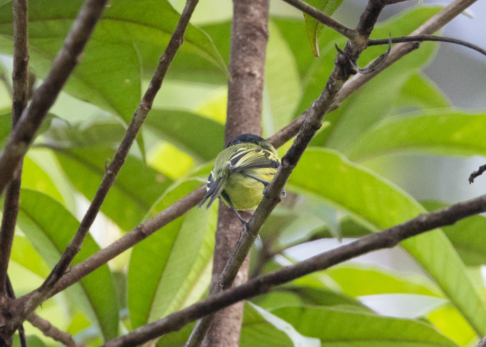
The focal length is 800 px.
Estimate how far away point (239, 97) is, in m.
0.55
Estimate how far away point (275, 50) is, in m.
0.71
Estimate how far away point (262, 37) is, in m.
0.57
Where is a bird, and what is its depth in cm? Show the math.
Position in the image: (242, 173)
Opposite edges: (206, 208), (265, 139)
Span in the image = √((265 − 206)² + (208 − 139)²) = 91 px
Physical span ≈ 6.0 cm
Distance from the camera = focal length × physical span / span in the image = 800 × 6.0 / 91 = 52.7 cm
